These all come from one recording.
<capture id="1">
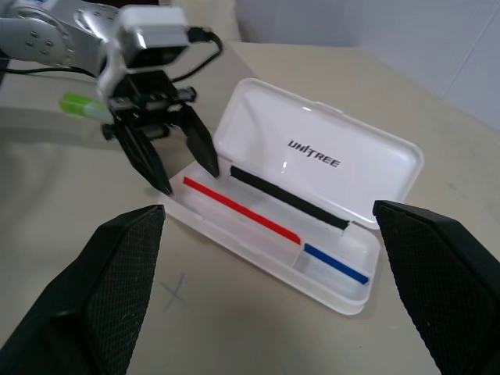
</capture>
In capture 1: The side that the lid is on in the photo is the right.
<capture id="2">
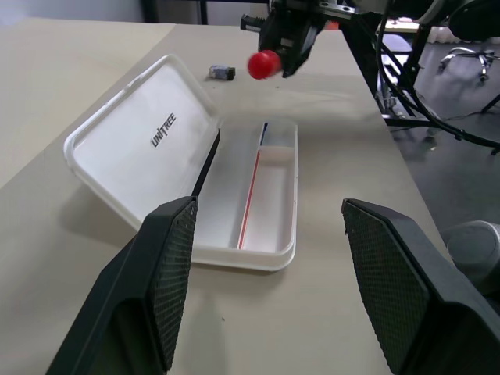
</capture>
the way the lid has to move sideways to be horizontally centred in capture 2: right.
